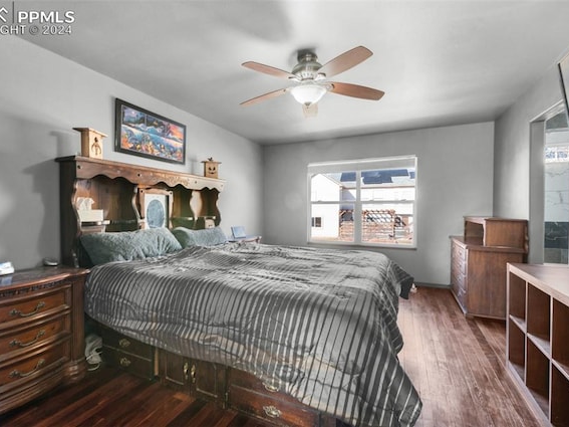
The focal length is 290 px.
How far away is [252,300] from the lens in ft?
5.51

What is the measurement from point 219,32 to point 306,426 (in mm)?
2647

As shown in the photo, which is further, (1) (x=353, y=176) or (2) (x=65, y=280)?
(1) (x=353, y=176)

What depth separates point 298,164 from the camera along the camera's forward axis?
5811 millimetres

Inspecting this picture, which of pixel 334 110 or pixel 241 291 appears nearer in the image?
pixel 241 291

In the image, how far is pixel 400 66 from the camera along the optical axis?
2.75 metres

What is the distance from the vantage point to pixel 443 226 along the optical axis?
16.0 feet

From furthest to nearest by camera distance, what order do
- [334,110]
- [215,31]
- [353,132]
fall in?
[353,132] → [334,110] → [215,31]

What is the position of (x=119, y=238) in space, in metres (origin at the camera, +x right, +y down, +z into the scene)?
(-1.50, 0.23, 2.56)

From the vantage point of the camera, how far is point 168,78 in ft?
9.57

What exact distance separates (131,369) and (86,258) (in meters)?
1.04

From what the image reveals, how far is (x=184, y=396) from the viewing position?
1.95 meters

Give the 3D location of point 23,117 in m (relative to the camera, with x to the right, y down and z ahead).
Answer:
(-2.09, -0.77, 2.21)

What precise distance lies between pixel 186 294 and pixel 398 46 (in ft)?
8.23

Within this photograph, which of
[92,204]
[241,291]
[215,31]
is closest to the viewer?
[241,291]

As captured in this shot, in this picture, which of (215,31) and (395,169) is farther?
(395,169)

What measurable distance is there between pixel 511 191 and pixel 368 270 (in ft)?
9.29

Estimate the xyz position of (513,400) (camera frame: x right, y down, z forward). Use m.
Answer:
(1.52, 1.25, 2.02)

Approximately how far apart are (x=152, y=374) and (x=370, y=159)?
459cm

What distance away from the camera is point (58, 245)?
2449 mm

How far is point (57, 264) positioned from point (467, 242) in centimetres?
467

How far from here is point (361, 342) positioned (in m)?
1.39

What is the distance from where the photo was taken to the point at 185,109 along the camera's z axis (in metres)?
3.80
